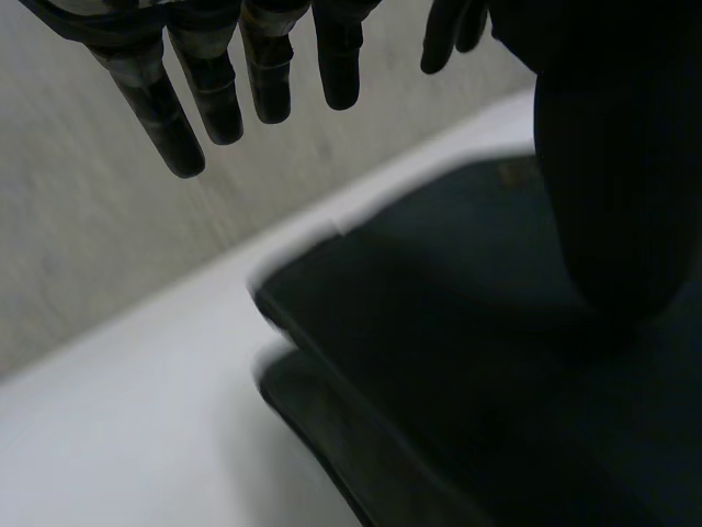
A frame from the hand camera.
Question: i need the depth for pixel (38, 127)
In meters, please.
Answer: Pixel (38, 127) sits about 0.525 metres away.

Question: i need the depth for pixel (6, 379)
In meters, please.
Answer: Pixel (6, 379) sits about 0.555 metres away.

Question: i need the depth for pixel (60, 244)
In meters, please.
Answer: Pixel (60, 244) sits about 0.558 metres away.

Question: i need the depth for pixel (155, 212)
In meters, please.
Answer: Pixel (155, 212) sits about 0.602 metres away.

